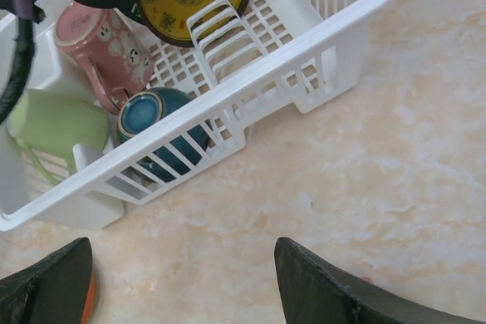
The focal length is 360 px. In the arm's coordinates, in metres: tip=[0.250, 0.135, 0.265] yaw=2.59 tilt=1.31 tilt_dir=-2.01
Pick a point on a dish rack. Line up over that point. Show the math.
Dish rack: pixel (297, 39)
Going straight down, the gripper lands at: (287, 307)
Error right in the picture ≈ 0.054 m
Error up in the picture ≈ 0.185 m
Picture right, in the arm's axes = (cos(yaw), sin(yaw)) = (cos(2.59), sin(2.59)) = (-0.852, 0.524)
Picture up, in the arm's axes = (-sin(yaw), cos(yaw)) = (-0.524, -0.852)
Move = error right × picture right + error up × picture up = 0.054 × (-0.852, 0.524) + 0.185 × (-0.524, -0.852) = (-0.143, -0.129) m
Target = tip + move = (0.250, 0.135) + (-0.143, -0.129) = (0.107, 0.006) m
Length of the move = √((-0.143)² + (-0.129)²) = 0.193 m
Already lined up (within 0.02 m)? 0.193 ≥ 0.02, so no
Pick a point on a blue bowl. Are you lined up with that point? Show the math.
Blue bowl: pixel (157, 101)
Going straight down, the gripper lands at: (287, 307)
Error right in the picture ≈ -0.108 m
Error up in the picture ≈ 0.223 m
Picture right, in the arm's axes = (cos(yaw), sin(yaw)) = (cos(2.59), sin(2.59)) = (-0.852, 0.524)
Picture up, in the arm's axes = (-sin(yaw), cos(yaw)) = (-0.524, -0.852)
Move = error right × picture right + error up × picture up = -0.108 × (-0.852, 0.524) + 0.223 × (-0.524, -0.852) = (-0.025, -0.247) m
Target = tip + move = (0.250, 0.135) + (-0.025, -0.247) = (0.225, -0.112) m
Length of the move = √((-0.025)² + (-0.247)²) = 0.248 m
Lined up (within 0.02 m)? 0.248 ≥ 0.02, so no
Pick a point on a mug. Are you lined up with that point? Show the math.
Mug: pixel (93, 36)
Going straight down, the gripper lands at: (287, 307)
Error right in the picture ≈ -0.171 m
Error up in the picture ≈ 0.302 m
Picture right, in the arm's axes = (cos(yaw), sin(yaw)) = (cos(2.59), sin(2.59)) = (-0.852, 0.524)
Picture up, in the arm's axes = (-sin(yaw), cos(yaw)) = (-0.524, -0.852)
Move = error right × picture right + error up × picture up = -0.171 × (-0.852, 0.524) + 0.302 × (-0.524, -0.852) = (-0.013, -0.347) m
Target = tip + move = (0.250, 0.135) + (-0.013, -0.347) = (0.237, -0.212) m
Length of the move = √((-0.013)² + (-0.347)²) = 0.347 m
Lined up (within 0.02 m)? 0.347 ≥ 0.02, so no
